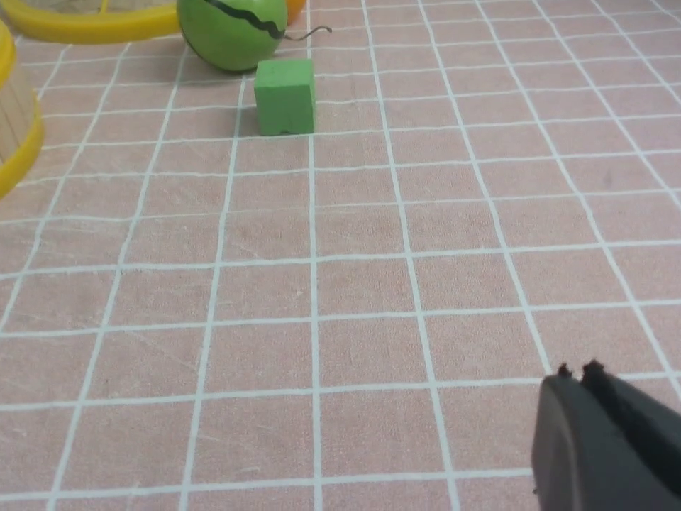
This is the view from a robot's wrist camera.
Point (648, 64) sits 46.6cm from the camera.
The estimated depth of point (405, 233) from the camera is 33.8cm.
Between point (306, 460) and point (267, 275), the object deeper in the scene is point (267, 275).
